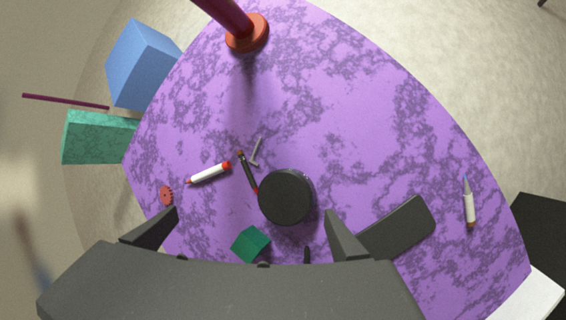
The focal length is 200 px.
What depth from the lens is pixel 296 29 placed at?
0.313 meters

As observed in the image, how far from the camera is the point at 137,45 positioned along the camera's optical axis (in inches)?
33.11

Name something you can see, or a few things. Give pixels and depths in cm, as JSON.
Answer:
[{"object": "block", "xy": [249, 244], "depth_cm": 29.6}, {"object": "phone", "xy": [398, 229], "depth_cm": 25.5}, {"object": "marker", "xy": [210, 173], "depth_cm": 35.3}, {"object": "plug", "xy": [306, 255], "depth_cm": 30.0}, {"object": "pen", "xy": [247, 171], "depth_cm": 33.3}, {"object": "can", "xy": [286, 197], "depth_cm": 28.4}]

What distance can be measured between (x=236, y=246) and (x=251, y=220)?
0.055 m

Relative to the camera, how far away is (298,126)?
314 mm

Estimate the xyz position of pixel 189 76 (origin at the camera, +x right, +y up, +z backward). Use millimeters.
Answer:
(-208, 185, -394)

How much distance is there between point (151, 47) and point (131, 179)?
0.816 metres

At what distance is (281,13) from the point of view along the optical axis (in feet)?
1.057

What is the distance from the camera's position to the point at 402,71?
0.257 meters

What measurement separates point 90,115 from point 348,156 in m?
1.397

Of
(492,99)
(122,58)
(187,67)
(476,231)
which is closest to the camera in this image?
(476,231)

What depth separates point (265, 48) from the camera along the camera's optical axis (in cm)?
33.2

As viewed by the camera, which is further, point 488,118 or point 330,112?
point 488,118

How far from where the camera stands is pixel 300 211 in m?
0.277

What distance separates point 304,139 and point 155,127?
368mm

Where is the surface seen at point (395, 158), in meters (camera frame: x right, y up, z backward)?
(0.163, 0.002, -0.266)

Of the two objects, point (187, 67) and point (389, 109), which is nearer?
point (389, 109)

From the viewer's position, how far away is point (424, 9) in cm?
73.1
